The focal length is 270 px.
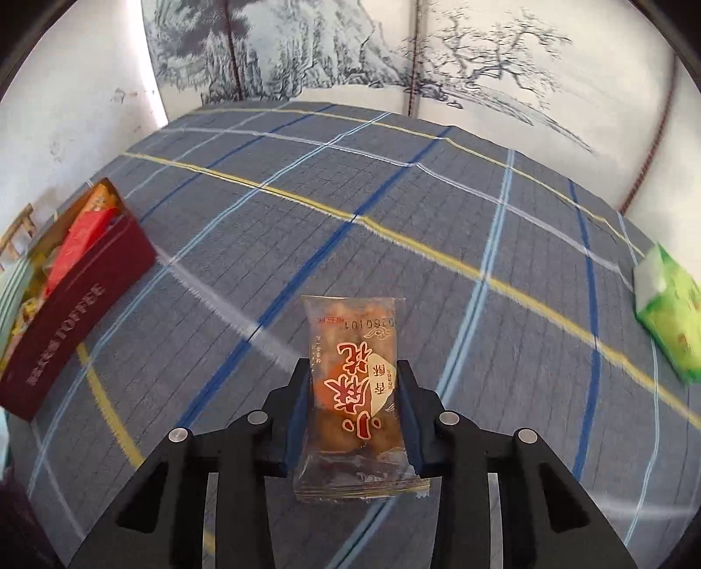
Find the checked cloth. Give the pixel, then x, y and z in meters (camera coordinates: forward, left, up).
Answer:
(394, 210), at (0.206, -0.034, 0.069)

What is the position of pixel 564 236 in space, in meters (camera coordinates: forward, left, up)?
(0.201, -0.210, 0.060)

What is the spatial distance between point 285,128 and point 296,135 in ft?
0.142

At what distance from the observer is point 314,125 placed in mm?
329

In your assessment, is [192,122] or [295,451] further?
[192,122]

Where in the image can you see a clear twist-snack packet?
[352,385]

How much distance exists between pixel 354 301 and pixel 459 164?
0.236 m

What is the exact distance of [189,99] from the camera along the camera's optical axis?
626 mm

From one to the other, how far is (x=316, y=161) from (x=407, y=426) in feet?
0.857

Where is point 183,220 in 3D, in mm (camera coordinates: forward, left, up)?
(208, 155, 70)

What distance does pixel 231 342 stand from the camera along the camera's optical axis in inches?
5.56

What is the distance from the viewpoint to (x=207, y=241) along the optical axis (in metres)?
0.190

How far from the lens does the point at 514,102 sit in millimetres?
327

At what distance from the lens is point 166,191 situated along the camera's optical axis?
9.63 inches

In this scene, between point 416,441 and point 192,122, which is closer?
point 416,441

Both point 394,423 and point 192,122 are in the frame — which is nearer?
point 394,423

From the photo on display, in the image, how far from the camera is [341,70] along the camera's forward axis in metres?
0.439

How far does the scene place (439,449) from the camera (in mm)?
66

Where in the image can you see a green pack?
(670, 310)

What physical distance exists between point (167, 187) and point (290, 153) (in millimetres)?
157
